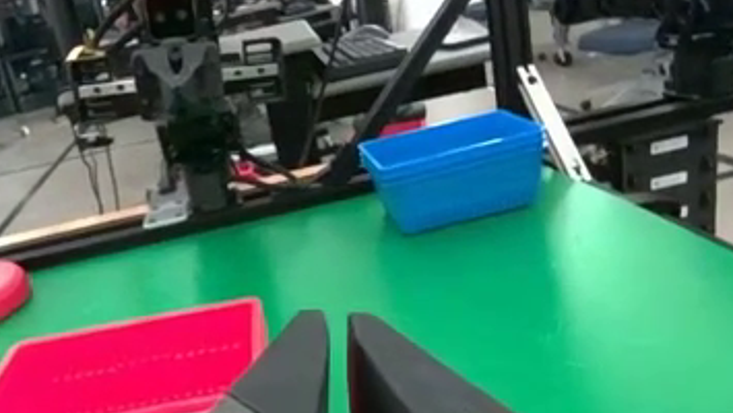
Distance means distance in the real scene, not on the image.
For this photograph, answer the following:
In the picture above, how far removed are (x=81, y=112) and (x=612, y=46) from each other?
4169mm

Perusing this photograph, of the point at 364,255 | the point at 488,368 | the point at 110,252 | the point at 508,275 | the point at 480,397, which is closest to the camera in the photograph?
the point at 480,397

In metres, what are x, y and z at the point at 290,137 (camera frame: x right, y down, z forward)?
(-0.132, -0.115, 1.120)

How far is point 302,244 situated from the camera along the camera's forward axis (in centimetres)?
66.0

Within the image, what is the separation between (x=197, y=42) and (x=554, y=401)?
15.73 inches

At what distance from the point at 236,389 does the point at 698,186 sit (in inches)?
36.19

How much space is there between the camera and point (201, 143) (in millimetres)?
736

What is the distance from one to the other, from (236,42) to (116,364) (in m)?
0.321

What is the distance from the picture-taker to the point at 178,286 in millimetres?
612

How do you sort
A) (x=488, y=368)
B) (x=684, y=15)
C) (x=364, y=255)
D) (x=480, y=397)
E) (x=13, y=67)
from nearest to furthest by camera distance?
(x=480, y=397), (x=488, y=368), (x=364, y=255), (x=684, y=15), (x=13, y=67)

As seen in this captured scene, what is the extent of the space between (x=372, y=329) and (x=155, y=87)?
49.4cm

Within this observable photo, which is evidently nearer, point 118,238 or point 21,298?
point 21,298

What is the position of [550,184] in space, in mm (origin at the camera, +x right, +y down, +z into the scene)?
(179, -21, 702)

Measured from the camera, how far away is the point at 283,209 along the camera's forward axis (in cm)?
76.7

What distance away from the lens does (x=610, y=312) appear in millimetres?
457

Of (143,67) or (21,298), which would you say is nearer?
(143,67)

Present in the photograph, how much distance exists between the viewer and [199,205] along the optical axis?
76.2 cm

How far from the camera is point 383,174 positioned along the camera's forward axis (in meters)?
0.605

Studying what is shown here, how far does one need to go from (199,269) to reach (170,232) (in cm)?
11.9

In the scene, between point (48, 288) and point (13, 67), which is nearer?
point (48, 288)

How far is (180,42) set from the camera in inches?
22.29

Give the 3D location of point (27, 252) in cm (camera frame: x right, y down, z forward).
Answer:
(-39.9, 5.4, 73.8)

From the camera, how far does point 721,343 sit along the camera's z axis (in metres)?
0.408
